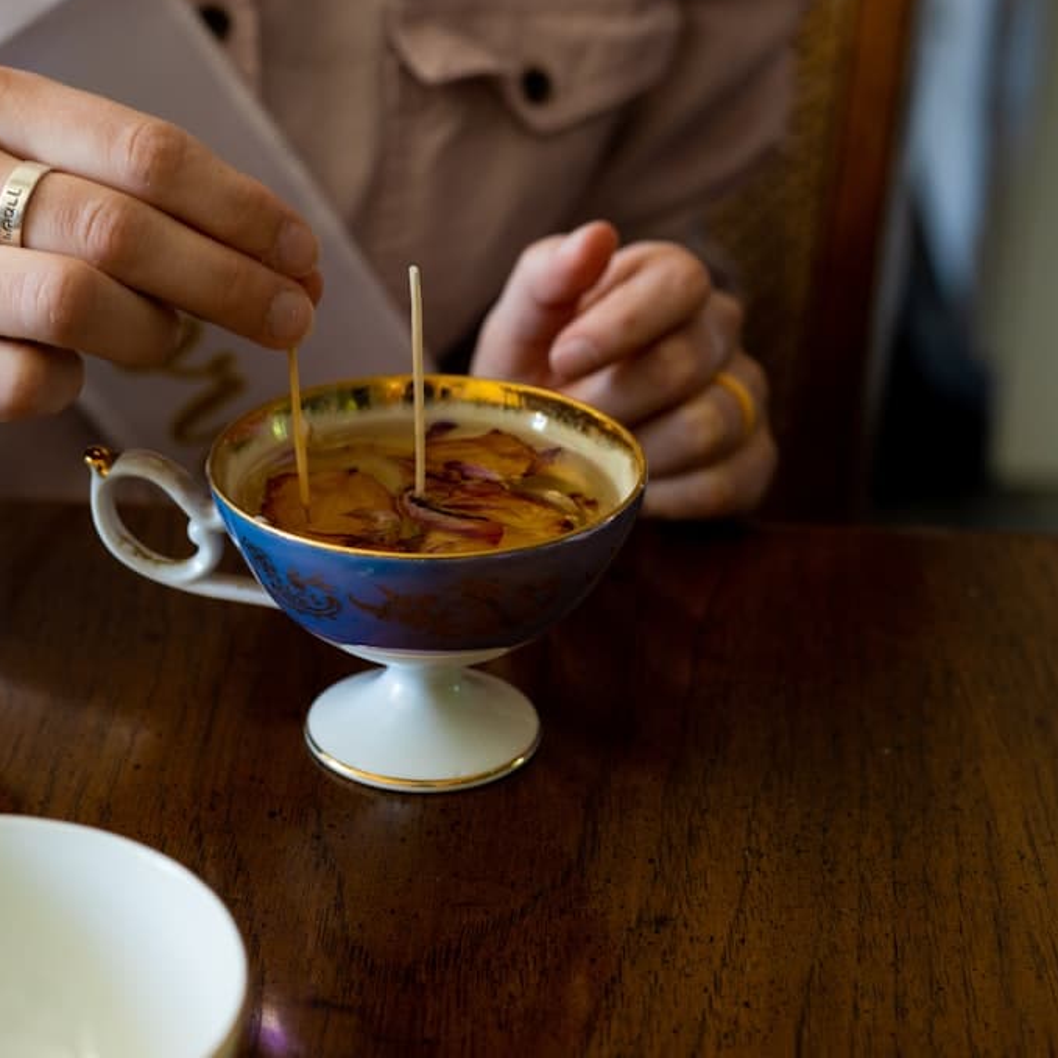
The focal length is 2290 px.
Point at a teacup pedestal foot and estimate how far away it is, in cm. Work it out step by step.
Position in the image: (421, 723)
Edges: (304, 725), (539, 723)
Size in the image = sqrt((539 - 304)^2 + (725 - 723)^2) = 235 px
Physical size ≈ 5.2 cm
Depth = focal length * physical size / size in the image = 2290 * 5.2 / 235 = 50.7 cm
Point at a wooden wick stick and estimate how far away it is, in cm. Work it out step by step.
Position in the image: (418, 379)
Edges: (413, 265), (421, 497)
Size in the image = sqrt((421 - 413)^2 + (497 - 265)^2) = 232 px
Physical size ≈ 5.0 cm
Depth = focal length * physical size / size in the image = 2290 * 5.0 / 232 = 49.4 cm
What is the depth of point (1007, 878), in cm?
47.0
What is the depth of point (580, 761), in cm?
50.6
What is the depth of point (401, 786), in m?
0.49
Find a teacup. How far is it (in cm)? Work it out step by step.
Position in the image: (391, 588)
Edges: (94, 482), (553, 622)
Size in the image = sqrt((553 - 94)^2 + (622 - 482)^2) = 480 px
Physical size ≈ 10.4 cm
Depth = focal length * physical size / size in the image = 2290 * 10.4 / 480 = 49.6 cm
